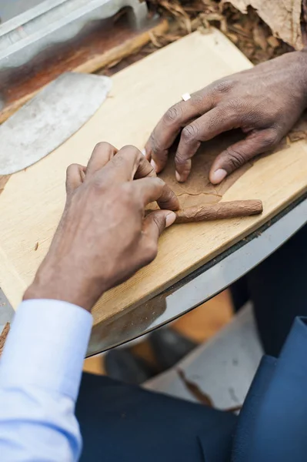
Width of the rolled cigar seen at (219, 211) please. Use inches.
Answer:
0.6 inches
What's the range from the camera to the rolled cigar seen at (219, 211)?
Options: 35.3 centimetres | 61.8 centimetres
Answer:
61.8 centimetres
